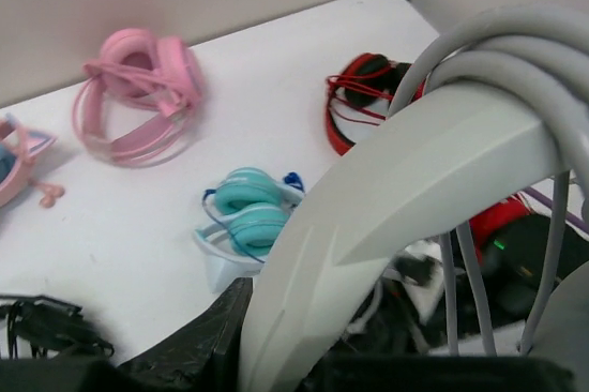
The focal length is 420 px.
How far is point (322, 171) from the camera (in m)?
0.653
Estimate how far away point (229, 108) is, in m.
0.694
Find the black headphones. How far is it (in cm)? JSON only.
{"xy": [53, 323], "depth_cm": 46.5}
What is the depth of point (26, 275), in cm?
55.3
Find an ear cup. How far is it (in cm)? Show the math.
Location: (255, 230)
Endpoints: (240, 253), (269, 204)
Span in the image = sqrt((269 - 240)^2 + (253 - 204)^2) = 57 px
Real span ≈ 7.3 cm
Distance = focal length * real span / span in the image = 420 * 7.3 / 57 = 53.8 cm
